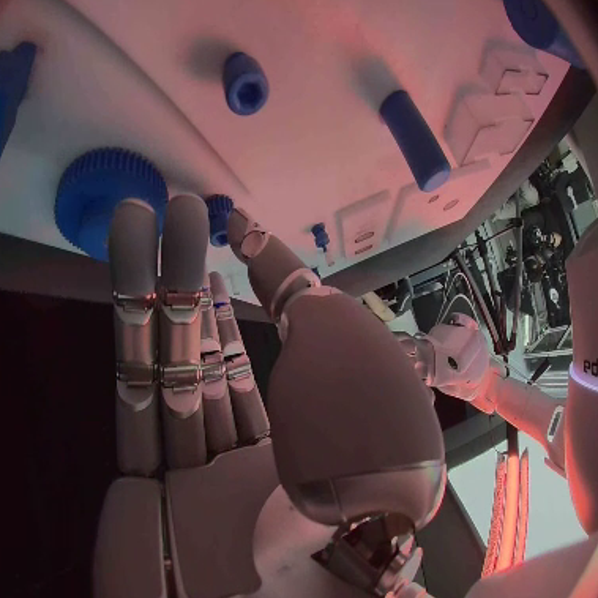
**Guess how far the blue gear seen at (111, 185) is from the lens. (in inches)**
2.5

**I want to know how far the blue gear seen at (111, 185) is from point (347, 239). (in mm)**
207

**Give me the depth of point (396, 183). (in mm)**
165

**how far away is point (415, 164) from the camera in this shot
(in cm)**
7.7

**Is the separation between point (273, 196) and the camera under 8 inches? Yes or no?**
Yes

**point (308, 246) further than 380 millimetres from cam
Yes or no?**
No

